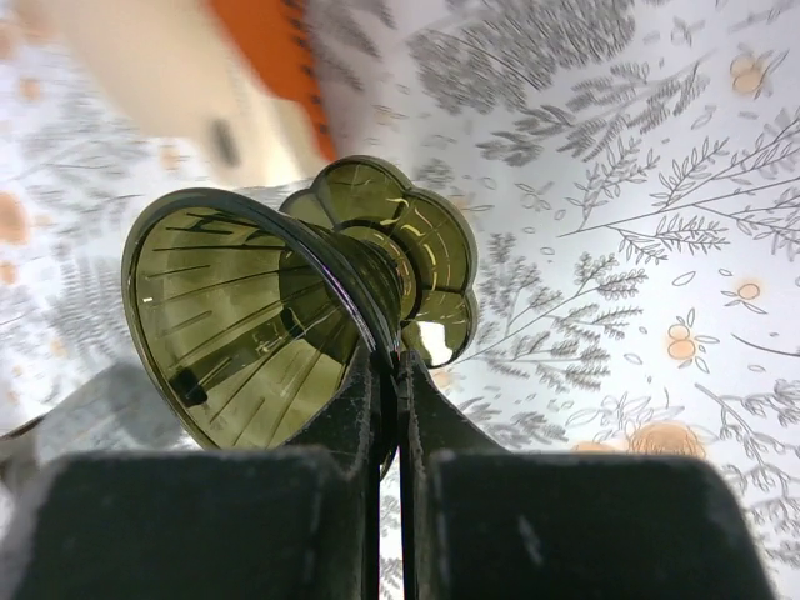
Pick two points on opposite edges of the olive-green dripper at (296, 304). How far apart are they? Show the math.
Real size ≈ 12.6 cm
Opposite edges: (134, 336), (474, 270)
Apparent size = sqrt((474 - 134)^2 + (336 - 270)^2) = 346 px
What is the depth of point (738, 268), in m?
0.24
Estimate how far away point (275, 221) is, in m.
0.13
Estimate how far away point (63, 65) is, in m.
0.35
